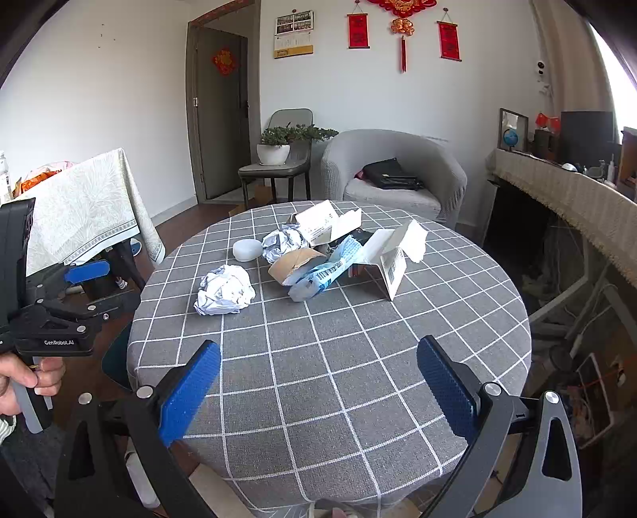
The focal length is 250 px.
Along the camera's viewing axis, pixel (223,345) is 0.2 m out.
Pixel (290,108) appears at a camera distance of 1.5 m.
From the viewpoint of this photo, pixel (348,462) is 0.1 m away.
